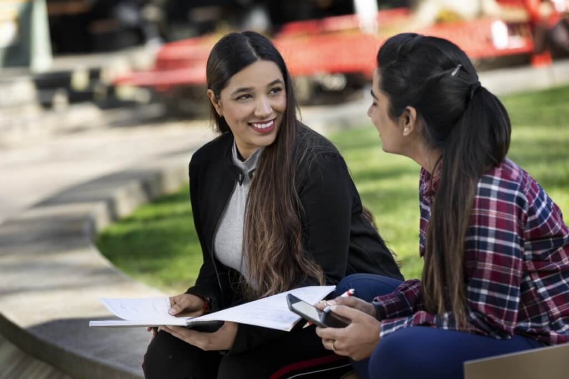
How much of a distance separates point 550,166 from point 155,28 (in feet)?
83.4

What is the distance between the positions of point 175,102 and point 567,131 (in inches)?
432

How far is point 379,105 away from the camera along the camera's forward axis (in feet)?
12.5

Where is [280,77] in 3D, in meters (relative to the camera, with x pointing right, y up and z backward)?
(-0.01, 0.36, -4.65)

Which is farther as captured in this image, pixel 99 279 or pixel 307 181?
pixel 99 279

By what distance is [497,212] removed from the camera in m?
3.41

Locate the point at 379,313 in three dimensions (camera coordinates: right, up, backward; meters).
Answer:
(0.26, -0.34, -4.00)

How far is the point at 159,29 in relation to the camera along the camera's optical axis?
116 ft

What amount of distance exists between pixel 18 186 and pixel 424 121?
38.7ft

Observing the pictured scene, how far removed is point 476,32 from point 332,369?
1718 centimetres

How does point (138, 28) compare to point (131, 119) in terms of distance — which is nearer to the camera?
point (131, 119)

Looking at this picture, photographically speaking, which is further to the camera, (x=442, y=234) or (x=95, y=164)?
(x=95, y=164)

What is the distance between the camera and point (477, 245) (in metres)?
3.45

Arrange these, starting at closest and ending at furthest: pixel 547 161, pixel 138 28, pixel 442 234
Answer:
pixel 442 234 < pixel 547 161 < pixel 138 28

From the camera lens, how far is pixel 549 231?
11.5 feet

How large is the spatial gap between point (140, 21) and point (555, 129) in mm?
22513

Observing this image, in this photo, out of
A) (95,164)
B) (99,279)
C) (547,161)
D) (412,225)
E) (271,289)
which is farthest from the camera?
(95,164)

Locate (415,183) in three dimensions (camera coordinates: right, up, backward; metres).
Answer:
(0.99, 0.05, -10.95)

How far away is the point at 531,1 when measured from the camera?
70.9 ft

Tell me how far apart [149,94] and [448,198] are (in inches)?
926

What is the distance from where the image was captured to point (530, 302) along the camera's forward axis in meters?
3.56

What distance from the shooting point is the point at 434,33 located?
20.5m

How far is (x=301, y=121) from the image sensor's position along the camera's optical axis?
4.90m
